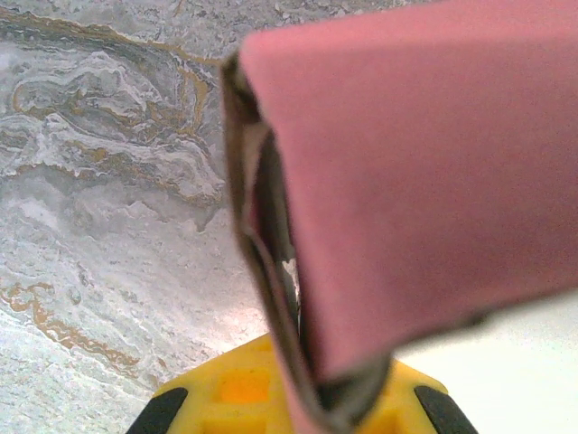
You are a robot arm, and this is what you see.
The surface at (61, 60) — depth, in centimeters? Roughly 14.1 cm
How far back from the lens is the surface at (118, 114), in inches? Roughly 5.6 in
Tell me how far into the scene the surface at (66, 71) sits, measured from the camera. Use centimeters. Roughly 14.1 cm
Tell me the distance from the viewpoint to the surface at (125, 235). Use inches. Roughly 5.9 in
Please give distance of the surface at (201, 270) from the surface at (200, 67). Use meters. Roughly 0.083 m
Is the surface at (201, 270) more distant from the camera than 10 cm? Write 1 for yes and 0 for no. 1
